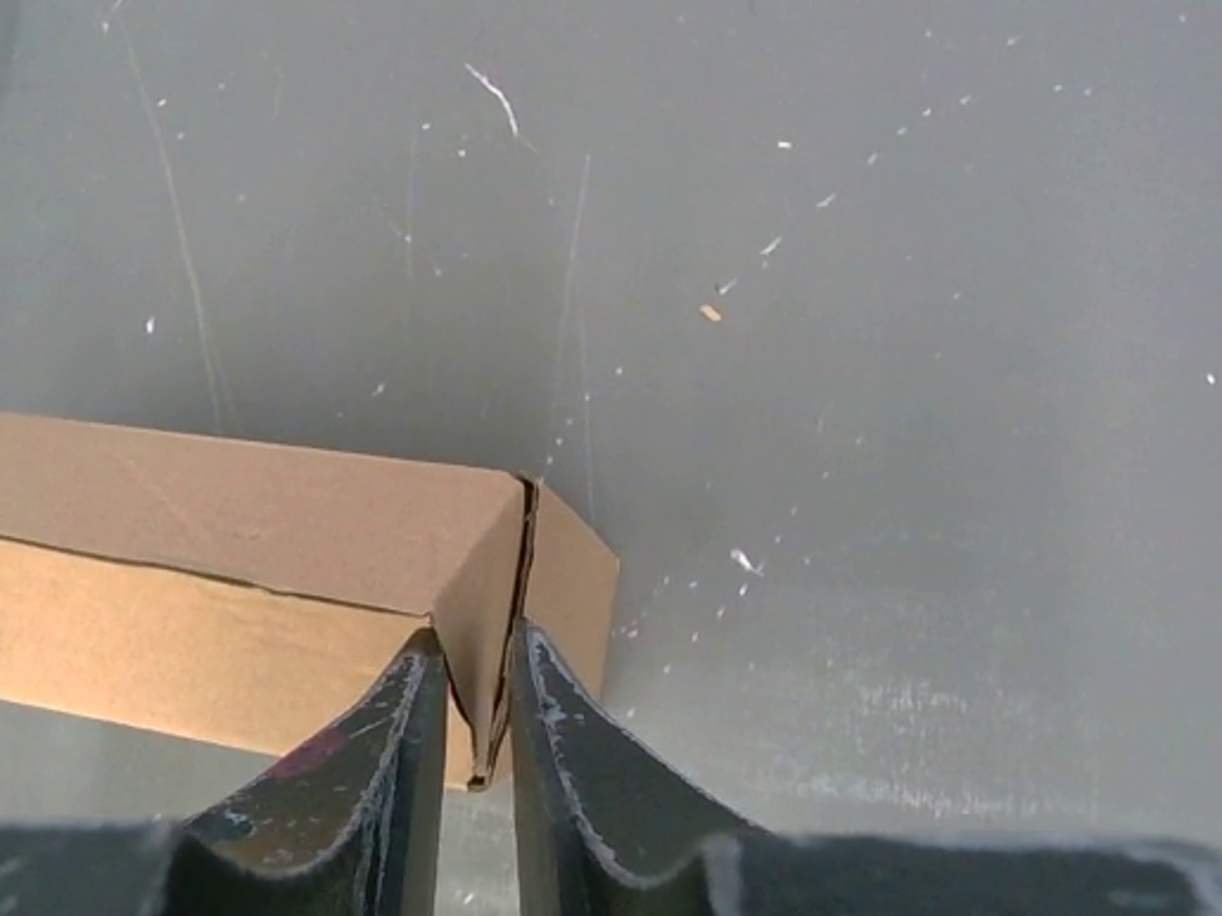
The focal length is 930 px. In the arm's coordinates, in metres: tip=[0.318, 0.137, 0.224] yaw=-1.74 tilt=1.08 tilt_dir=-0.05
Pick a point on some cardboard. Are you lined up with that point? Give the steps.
Cardboard: pixel (214, 592)
Going straight down, the gripper lands at: (608, 675)
Error right in the picture ≈ -0.057 m
Error up in the picture ≈ 0.011 m
Picture right, in the arm's axes = (cos(yaw), sin(yaw)) = (cos(-1.74), sin(-1.74)) = (-0.168, -0.986)
Picture up, in the arm's axes = (-sin(yaw), cos(yaw)) = (0.986, -0.168)
Move = error right × picture right + error up × picture up = -0.057 × (-0.168, -0.986) + 0.011 × (0.986, -0.168) = (0.020, 0.054) m
Target = tip + move = (0.318, 0.137) + (0.020, 0.054) = (0.338, 0.191) m
Distance to move = √(0.020² + 0.054²) = 0.058 m
Lined up (within 0.02 m)? 0.058 ≥ 0.02, so no
